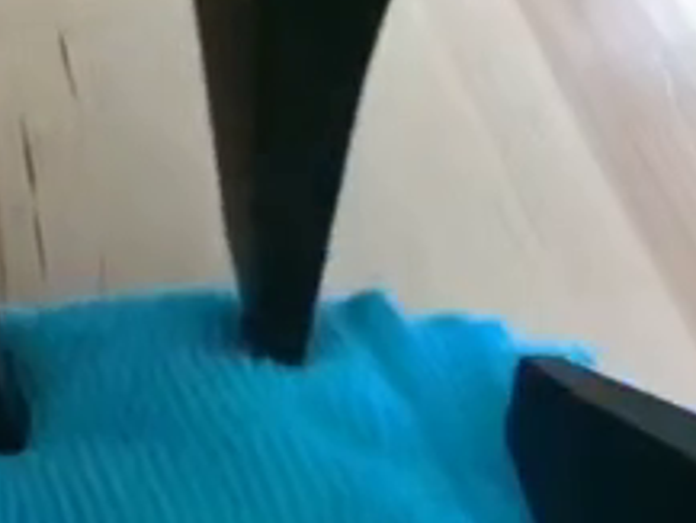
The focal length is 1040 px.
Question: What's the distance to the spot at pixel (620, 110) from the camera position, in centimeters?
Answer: Approximately 21.2 cm.

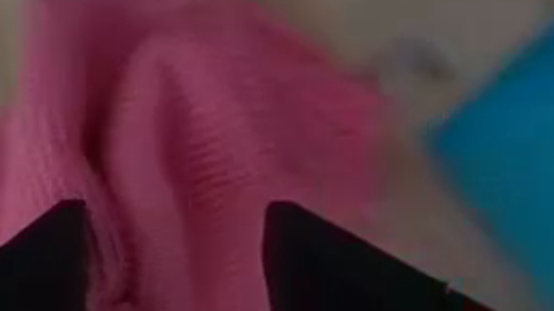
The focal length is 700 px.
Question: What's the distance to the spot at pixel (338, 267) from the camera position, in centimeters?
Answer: Approximately 8.4 cm.

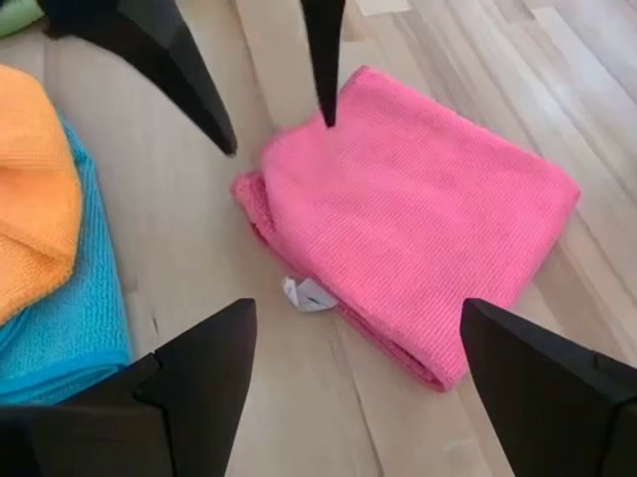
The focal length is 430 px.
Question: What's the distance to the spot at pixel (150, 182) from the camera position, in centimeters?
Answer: Approximately 25.7 cm.

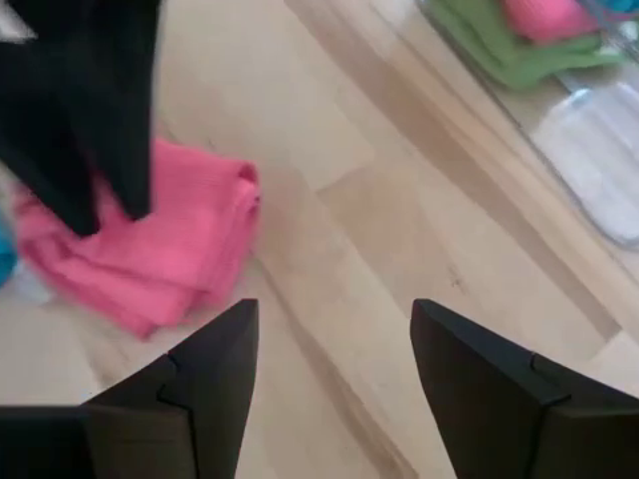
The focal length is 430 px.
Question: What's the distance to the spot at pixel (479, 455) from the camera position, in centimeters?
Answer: Approximately 7.8 cm.

